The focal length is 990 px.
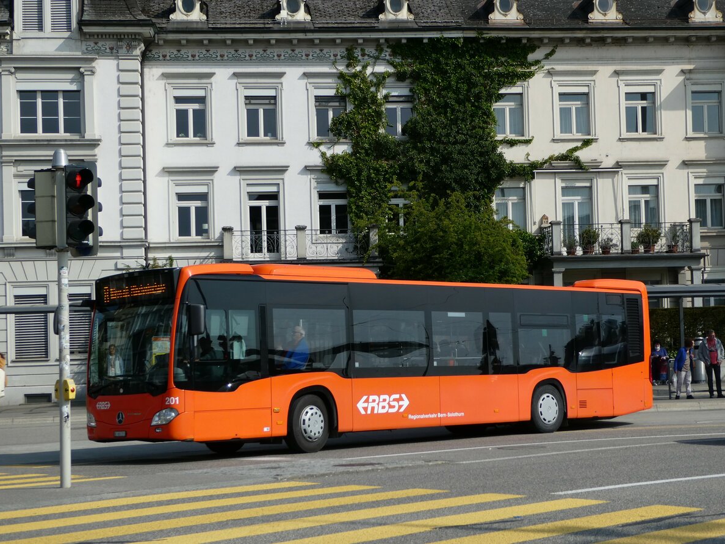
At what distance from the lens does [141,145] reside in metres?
34.7

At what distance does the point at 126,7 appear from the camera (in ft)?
114

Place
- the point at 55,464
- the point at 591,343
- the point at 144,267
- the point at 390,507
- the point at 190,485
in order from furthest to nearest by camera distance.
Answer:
the point at 144,267 → the point at 591,343 → the point at 55,464 → the point at 190,485 → the point at 390,507

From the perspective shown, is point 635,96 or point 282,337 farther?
point 635,96

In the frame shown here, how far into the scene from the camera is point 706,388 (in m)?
30.9

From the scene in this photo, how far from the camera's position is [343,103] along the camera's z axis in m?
36.7

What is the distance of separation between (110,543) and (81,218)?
4.91 metres

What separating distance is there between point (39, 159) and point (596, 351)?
2188 cm

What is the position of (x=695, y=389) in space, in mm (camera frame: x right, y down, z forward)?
(10297, 3624, 30756)

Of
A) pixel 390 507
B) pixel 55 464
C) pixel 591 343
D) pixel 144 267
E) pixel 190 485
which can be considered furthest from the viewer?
pixel 144 267

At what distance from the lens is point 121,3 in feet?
114

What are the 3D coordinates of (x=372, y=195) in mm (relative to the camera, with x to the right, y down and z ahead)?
(367, -2781, 36250)

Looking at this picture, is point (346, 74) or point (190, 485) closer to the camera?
point (190, 485)

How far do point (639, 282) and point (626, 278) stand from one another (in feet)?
53.7

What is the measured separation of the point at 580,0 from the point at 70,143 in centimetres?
2010

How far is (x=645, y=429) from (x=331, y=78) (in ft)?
71.3

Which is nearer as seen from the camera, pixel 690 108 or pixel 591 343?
pixel 591 343

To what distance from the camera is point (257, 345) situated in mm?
15030

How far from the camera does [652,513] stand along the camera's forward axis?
845 cm

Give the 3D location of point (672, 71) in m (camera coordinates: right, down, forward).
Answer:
(11.84, -7.64, 37.94)

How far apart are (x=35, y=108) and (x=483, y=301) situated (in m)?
21.6

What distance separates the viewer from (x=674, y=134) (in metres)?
38.1

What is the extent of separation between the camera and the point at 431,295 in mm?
17485
